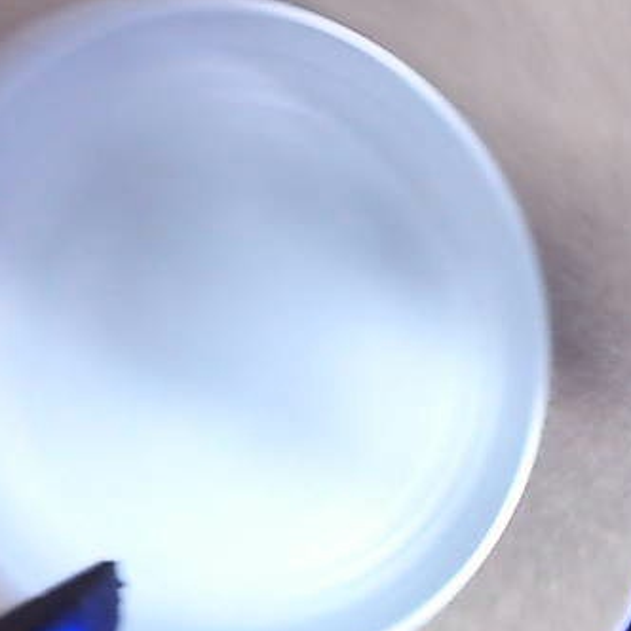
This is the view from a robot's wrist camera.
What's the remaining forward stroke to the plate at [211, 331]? 14.8 cm
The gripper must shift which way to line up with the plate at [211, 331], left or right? Left
